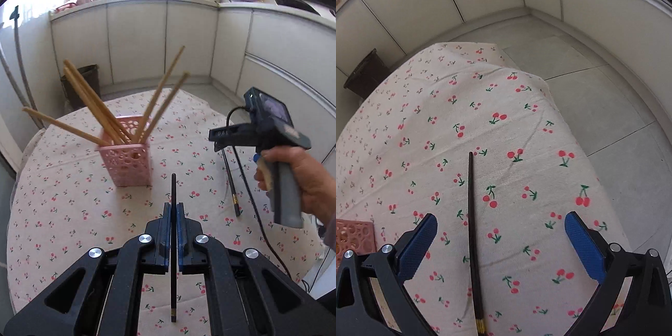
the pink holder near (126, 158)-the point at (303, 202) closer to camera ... The point at (303, 202).
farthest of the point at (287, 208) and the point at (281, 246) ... The point at (281, 246).
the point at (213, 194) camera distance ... 26.8cm.
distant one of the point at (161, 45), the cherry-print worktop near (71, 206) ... The point at (161, 45).
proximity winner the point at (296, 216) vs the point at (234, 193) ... The point at (296, 216).
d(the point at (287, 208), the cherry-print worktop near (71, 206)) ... 32.6cm.
